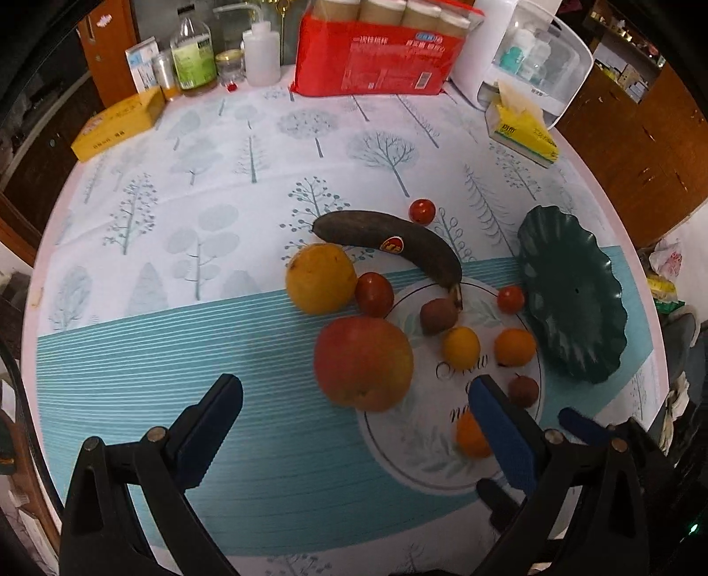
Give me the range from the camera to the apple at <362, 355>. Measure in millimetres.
158 mm.

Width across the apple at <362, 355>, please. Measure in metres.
0.064 m.

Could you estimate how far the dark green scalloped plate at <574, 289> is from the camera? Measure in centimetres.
27.1 cm.

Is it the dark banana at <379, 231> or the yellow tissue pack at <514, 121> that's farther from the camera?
The yellow tissue pack.

